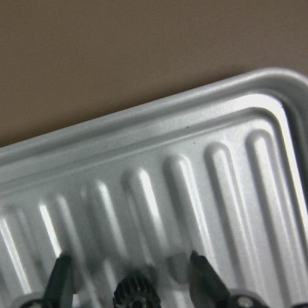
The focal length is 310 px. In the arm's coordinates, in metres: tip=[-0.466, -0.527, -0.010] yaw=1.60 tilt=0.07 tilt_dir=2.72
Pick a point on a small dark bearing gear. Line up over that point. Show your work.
Small dark bearing gear: pixel (137, 303)
Going straight down, the gripper lands at: (131, 272)
Gap right in the picture: about 0.002 m
Gap up in the picture: about -0.009 m
Picture right, in the arm's axes = (cos(yaw), sin(yaw)) = (cos(1.60), sin(1.60)) = (-0.029, 1.000)
Picture up, in the arm's axes = (-sin(yaw), cos(yaw)) = (-1.000, -0.029)
Move = gap right * picture right + gap up * picture up = 0.002 * (-0.029, 1.000) + (-0.009) * (-1.000, -0.029) = (0.009, 0.002) m
Target = tip + move = (-0.466, -0.527) + (0.009, 0.002) = (-0.457, -0.525) m
Length of the move = sqrt(0.009^2 + 0.002^2) = 0.009 m
Already lined up (within 0.02 m)? 0.009 < 0.02, so yes
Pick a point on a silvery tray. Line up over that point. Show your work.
Silvery tray: pixel (94, 147)
Going straight down, the gripper lands at: (131, 272)
Gap right in the picture: about -0.017 m
Gap up in the picture: about 0.065 m
Picture right, in the arm's axes = (cos(yaw), sin(yaw)) = (cos(1.60), sin(1.60)) = (-0.029, 1.000)
Picture up, in the arm's axes = (-sin(yaw), cos(yaw)) = (-1.000, -0.029)
Move = gap right * picture right + gap up * picture up = -0.017 * (-0.029, 1.000) + 0.065 * (-1.000, -0.029) = (-0.065, -0.019) m
Target = tip + move = (-0.466, -0.527) + (-0.065, -0.019) = (-0.531, -0.546) m
Length of the move = sqrt((-0.065)^2 + (-0.019)^2) = 0.068 m
Already lined up (within 0.02 m)? 0.068 >= 0.02, so no
